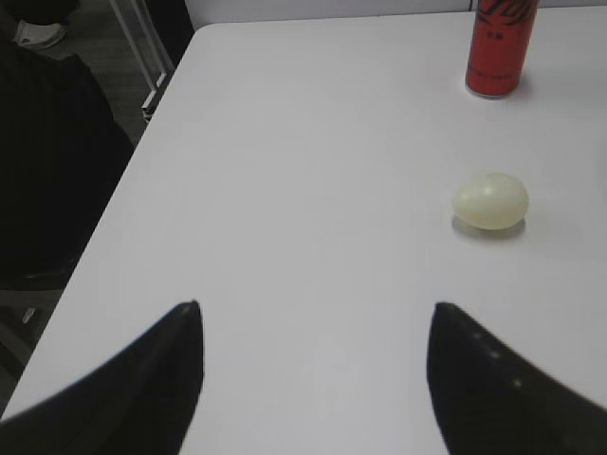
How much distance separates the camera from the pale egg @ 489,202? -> 0.348 metres.
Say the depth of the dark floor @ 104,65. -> 1.994 metres.
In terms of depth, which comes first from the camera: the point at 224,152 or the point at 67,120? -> The point at 224,152.
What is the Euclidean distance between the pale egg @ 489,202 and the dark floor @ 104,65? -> 2.012 metres.
